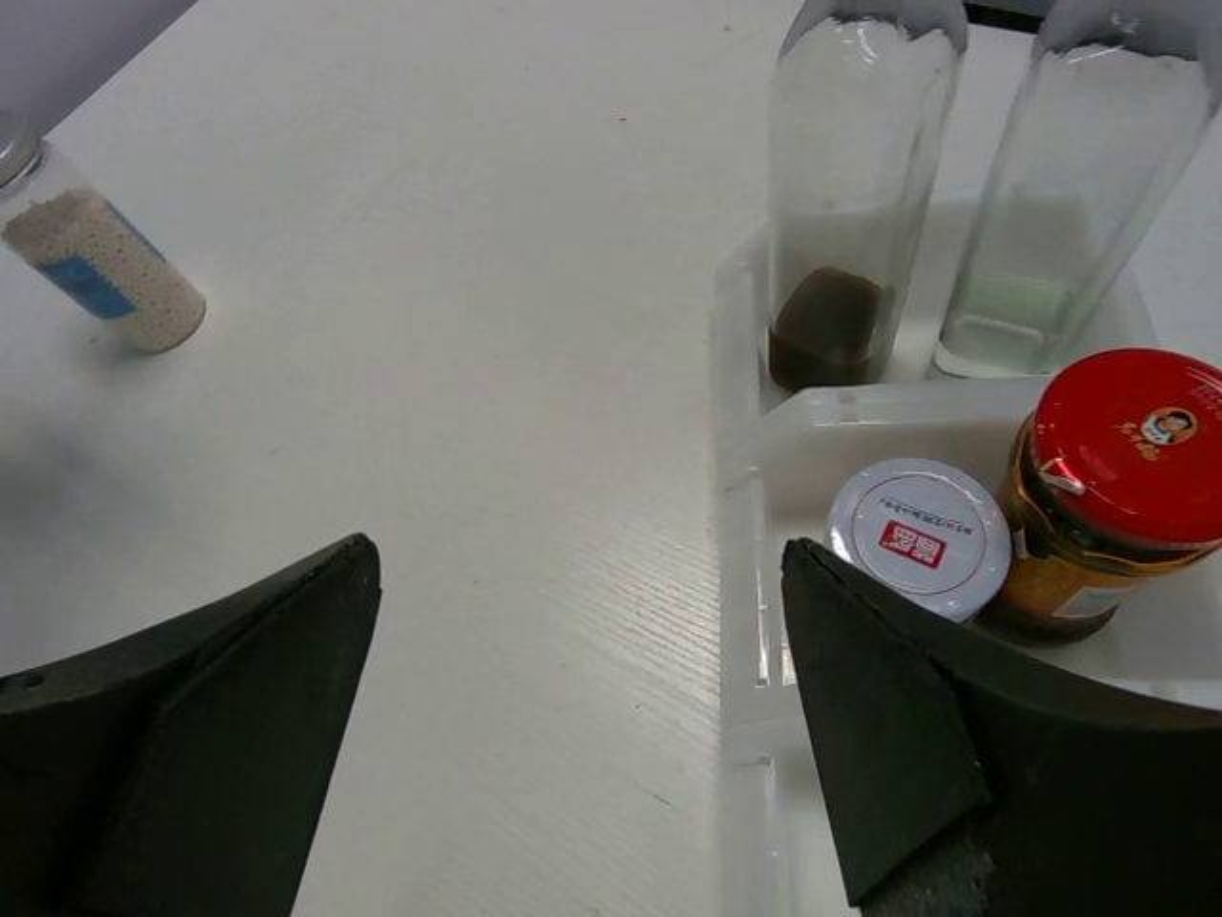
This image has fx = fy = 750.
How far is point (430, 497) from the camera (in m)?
0.415
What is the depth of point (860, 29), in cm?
22.5
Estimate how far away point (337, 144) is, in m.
0.581
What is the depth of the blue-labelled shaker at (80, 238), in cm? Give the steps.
Actual size ≈ 5.9 cm
Edges: (43, 276), (113, 206)
Apparent size = sqrt((113 - 43)^2 + (276 - 206)^2) = 99 px
Depth = focal length * actual size / apparent size = 750 * 5.9 / 99 = 44.7 cm
